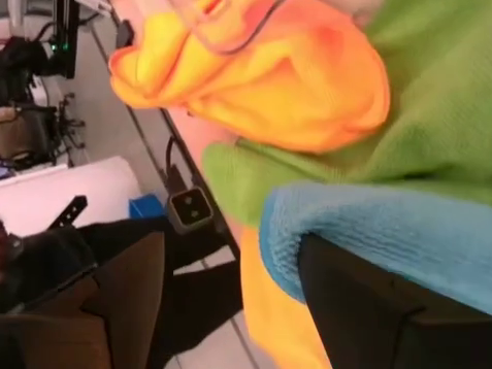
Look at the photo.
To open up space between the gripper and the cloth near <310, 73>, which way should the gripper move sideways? left
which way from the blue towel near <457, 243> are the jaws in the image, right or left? left
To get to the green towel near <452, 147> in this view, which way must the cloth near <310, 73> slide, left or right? right
